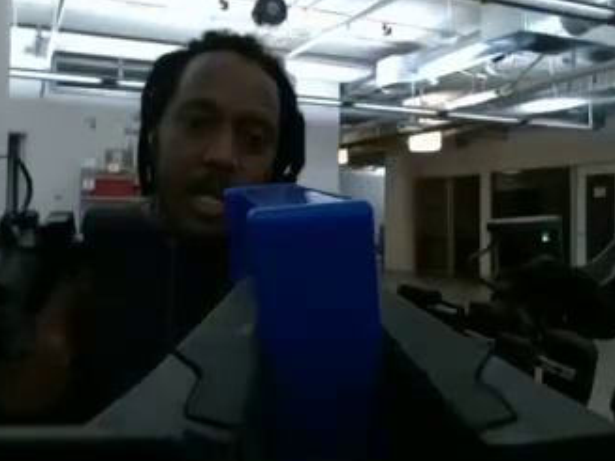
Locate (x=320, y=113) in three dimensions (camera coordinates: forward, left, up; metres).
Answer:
(5.220, -0.101, 1.004)

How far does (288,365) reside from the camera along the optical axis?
3.21 inches

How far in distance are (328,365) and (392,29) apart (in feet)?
17.43

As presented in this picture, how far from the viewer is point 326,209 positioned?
0.08 m

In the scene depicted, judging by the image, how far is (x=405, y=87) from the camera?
526.0 cm

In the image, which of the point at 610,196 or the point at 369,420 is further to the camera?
the point at 610,196

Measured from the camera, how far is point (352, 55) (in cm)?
530.9

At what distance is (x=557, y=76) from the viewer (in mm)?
5306

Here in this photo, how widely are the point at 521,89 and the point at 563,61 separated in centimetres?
42.1

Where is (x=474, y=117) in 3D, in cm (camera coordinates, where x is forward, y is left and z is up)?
(526.3, -140.3, 96.2)

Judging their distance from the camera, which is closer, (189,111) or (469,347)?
(469,347)

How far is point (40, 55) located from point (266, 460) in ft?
17.54

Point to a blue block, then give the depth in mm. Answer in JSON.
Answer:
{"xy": [307, 309], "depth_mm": 82}

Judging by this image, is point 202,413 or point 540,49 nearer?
point 202,413

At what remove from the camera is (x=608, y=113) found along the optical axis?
17.905 feet

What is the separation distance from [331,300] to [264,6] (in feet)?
15.51

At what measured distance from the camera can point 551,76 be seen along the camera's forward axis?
17.410ft

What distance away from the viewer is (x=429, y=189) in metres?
5.39
